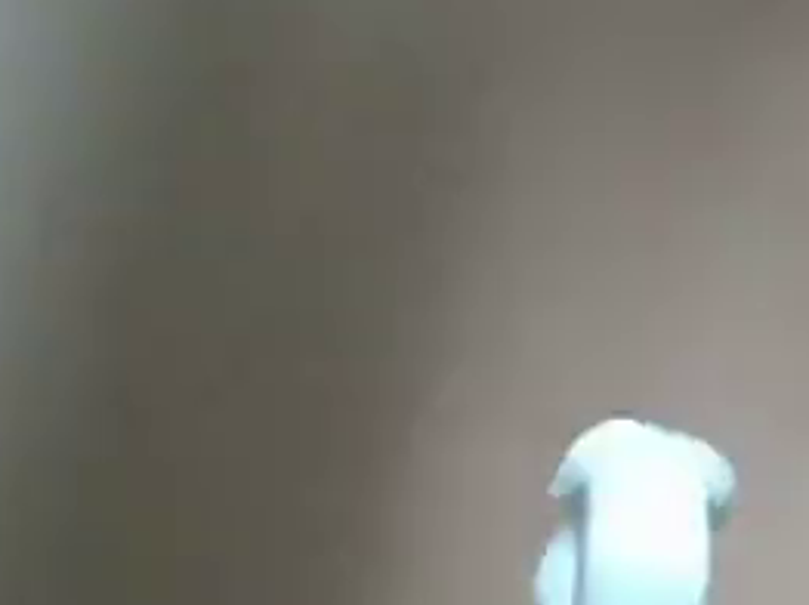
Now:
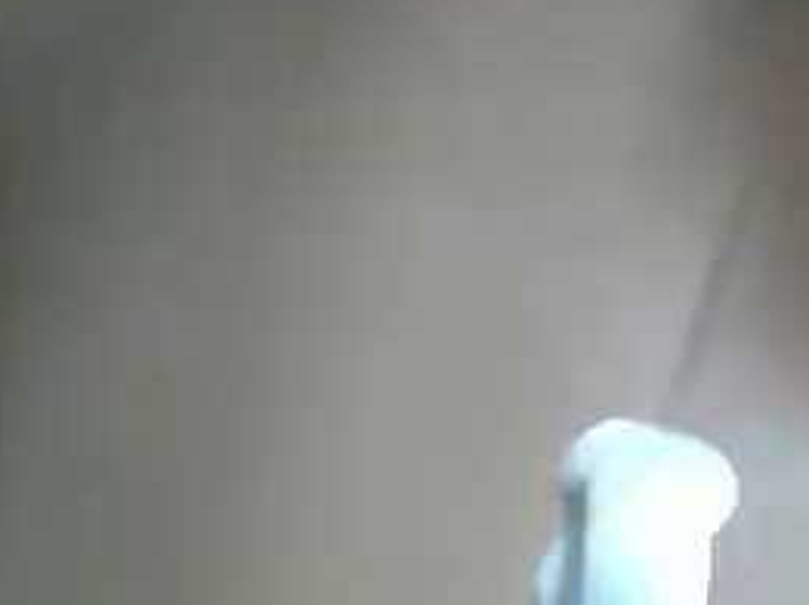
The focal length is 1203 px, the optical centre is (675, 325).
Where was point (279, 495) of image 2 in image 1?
out of view
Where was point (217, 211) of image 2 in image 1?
hidden
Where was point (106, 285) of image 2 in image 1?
hidden
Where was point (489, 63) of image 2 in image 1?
out of view
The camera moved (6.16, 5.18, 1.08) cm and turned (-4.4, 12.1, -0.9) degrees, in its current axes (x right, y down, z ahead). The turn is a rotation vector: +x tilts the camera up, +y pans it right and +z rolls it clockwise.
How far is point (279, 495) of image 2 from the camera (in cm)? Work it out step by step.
Same point in image 1: out of view, so can't triangulate
Depth by eye: about 43.9 cm
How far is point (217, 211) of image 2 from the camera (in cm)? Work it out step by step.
Same point in image 1: hidden, so can't triangulate
Depth by eye: about 39.8 cm
